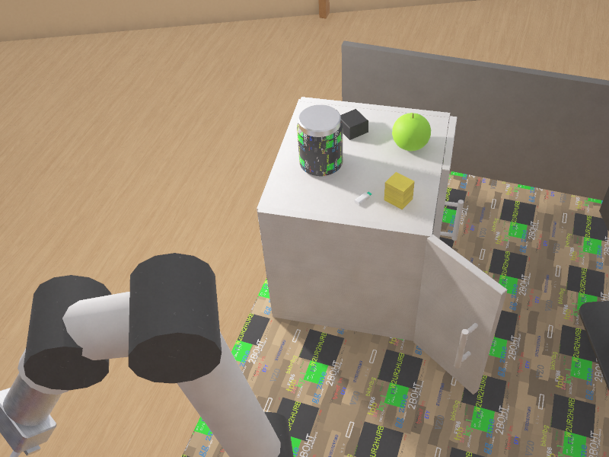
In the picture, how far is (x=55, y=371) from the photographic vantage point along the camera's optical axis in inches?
31.47

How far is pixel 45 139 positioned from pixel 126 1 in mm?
938

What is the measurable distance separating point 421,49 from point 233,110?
3.362 ft

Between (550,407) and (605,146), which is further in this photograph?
(605,146)

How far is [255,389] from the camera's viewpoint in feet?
4.288

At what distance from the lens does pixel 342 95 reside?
1.824 metres

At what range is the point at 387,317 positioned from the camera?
4.336ft

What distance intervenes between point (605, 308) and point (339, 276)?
1.849 ft

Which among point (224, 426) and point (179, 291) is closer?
point (179, 291)

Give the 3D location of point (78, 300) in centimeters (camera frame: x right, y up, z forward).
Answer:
(-27.0, -8.6, 81.4)

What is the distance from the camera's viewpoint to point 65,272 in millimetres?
2586

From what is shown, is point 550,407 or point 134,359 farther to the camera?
point 550,407

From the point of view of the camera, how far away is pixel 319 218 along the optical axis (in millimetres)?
1162

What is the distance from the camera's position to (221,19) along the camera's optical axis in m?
3.695

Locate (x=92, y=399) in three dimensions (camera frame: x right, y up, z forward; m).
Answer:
(-0.692, -0.558, 2.222)

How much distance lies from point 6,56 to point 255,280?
2070 millimetres

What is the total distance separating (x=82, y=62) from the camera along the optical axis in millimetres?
3516
